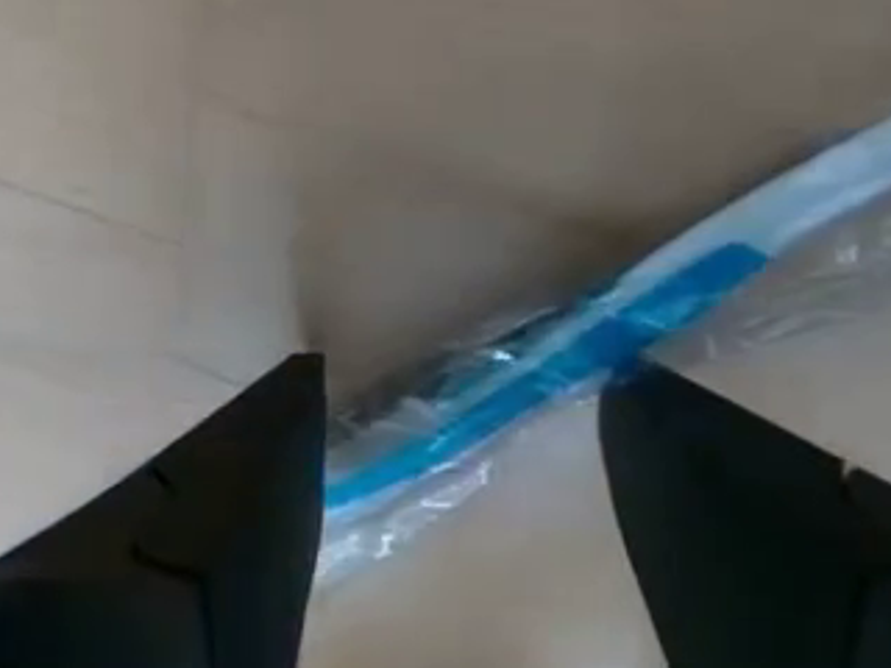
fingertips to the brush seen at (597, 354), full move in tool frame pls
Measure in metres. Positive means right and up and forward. (+0.015, +0.005, -0.002)
